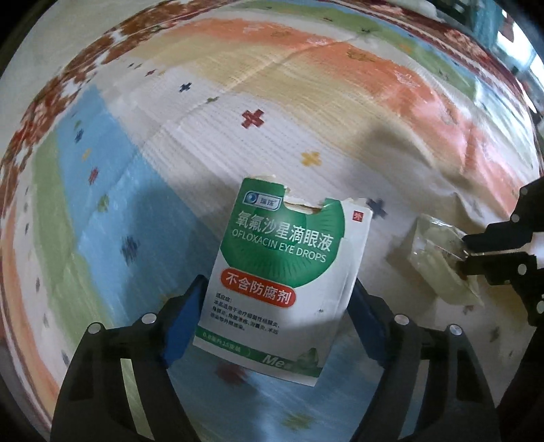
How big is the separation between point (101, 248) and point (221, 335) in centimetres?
14.3

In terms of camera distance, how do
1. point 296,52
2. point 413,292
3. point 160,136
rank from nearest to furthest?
1. point 413,292
2. point 160,136
3. point 296,52

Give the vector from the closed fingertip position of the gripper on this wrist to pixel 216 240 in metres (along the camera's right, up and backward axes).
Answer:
(-0.039, 0.024, -0.004)

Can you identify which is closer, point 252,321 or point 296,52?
point 252,321

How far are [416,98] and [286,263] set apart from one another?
0.249m

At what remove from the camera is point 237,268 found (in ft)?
0.323

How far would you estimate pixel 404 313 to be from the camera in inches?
4.39

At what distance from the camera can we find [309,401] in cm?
9.9

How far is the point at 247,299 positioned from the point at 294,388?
74mm

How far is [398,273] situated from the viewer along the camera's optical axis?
12.0cm

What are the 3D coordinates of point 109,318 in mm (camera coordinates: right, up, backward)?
(-139, -79, -121)

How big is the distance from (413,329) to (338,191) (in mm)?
101

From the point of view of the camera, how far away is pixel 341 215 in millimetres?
97

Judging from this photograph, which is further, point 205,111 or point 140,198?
point 205,111

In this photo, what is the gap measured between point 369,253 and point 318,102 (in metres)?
0.140

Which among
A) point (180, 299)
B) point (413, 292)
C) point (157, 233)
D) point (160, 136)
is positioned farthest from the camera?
point (160, 136)

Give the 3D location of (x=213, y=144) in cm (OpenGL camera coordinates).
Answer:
(-5.1, 6.5, -15.6)

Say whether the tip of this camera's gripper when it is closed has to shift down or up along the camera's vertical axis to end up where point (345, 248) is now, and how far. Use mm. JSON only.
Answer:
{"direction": "up", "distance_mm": 24}

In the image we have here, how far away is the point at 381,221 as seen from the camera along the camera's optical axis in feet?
0.431

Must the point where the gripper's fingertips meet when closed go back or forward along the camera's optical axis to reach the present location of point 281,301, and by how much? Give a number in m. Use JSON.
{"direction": "back", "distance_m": 0.039}

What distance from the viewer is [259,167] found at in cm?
14.7

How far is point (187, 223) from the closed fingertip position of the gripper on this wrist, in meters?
0.072

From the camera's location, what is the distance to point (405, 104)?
0.169 meters

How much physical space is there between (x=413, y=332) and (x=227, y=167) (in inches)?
6.00

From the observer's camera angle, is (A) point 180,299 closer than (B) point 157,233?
Yes

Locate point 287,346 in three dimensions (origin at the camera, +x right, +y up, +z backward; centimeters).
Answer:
(0.6, -5.7, -8.7)

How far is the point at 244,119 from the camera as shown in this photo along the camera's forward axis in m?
0.163
